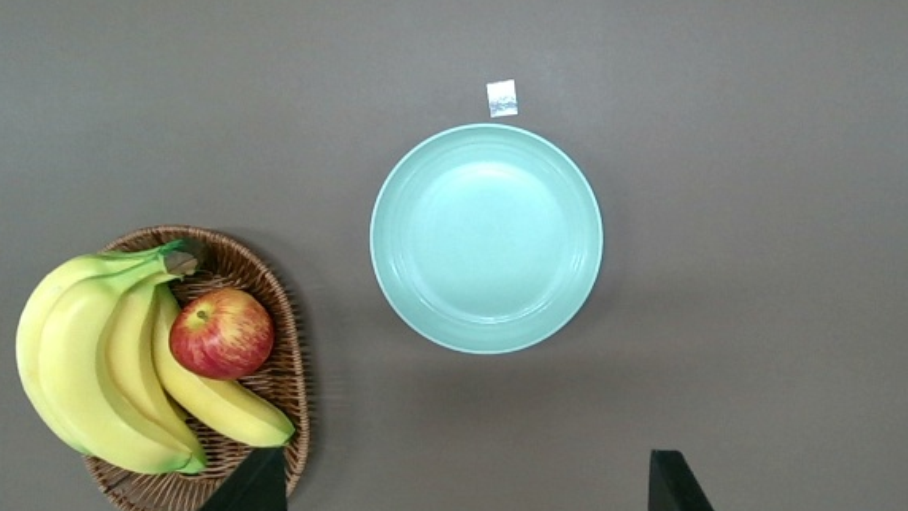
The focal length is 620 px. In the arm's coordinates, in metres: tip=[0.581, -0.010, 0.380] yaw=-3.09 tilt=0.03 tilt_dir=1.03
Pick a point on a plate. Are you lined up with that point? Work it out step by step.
Plate: at (488, 219)
Where the gripper would land: (505, 250)
Offset right in the image: about -0.015 m
Offset up in the image: about 0.028 m
Image right, in the arm's axes = (cos(yaw), sin(yaw)) = (cos(-3.09), sin(-3.09)) = (-0.999, -0.052)
Image up, in the arm's axes = (-sin(yaw), cos(yaw)) = (0.052, -0.999)
Move = offset right * image right + offset up * image up = -0.015 * (-0.999, -0.052) + 0.028 * (0.052, -0.999) = (0.016, -0.027) m
New position = tip + move = (0.581, -0.010) + (0.016, -0.027) = (0.597, -0.037) m
Distance to move = sqrt(0.016^2 + (-0.027)^2) = 0.031 m
Lined up (within 0.02 m)? 0.031 >= 0.02, so no
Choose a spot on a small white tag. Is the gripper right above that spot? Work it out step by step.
Small white tag: at (500, 92)
Where the gripper would land: (505, 250)
Offset right in the image: about -0.002 m
Offset up in the image: about 0.138 m
Image right, in the arm's axes = (cos(yaw), sin(yaw)) = (cos(-3.09), sin(-3.09)) = (-0.999, -0.052)
Image up, in the arm's axes = (-sin(yaw), cos(yaw)) = (0.052, -0.999)
Move = offset right * image right + offset up * image up = -0.002 * (-0.999, -0.052) + 0.138 * (0.052, -0.999) = (0.009, -0.138) m
New position = tip + move = (0.581, -0.010) + (0.009, -0.138) = (0.590, -0.148) m
Distance to move = sqrt(0.009^2 + (-0.138)^2) = 0.138 m
Lined up (within 0.02 m)? 0.138 >= 0.02, so no
